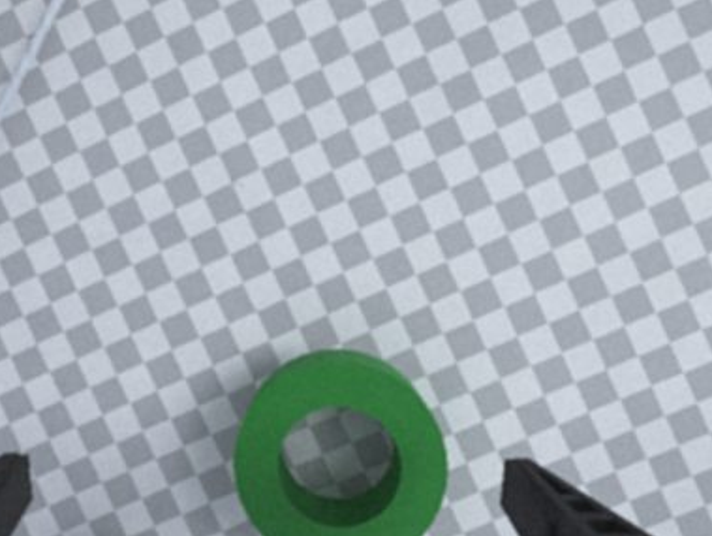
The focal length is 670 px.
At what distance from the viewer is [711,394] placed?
199mm

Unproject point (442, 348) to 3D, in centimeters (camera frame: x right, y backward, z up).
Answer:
(2.3, -19.4, -2.3)

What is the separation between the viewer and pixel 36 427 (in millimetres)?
188

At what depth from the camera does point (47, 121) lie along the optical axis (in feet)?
0.600

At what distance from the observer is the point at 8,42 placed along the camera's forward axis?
18.1 cm

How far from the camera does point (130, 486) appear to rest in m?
0.190

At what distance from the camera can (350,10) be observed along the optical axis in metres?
0.187

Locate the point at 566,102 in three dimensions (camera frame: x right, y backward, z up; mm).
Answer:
(56, -192, 45)

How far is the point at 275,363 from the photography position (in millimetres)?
191

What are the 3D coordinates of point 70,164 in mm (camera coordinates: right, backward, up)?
(-83, -184, 30)

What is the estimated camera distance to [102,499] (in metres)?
0.190

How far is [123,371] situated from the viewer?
188mm
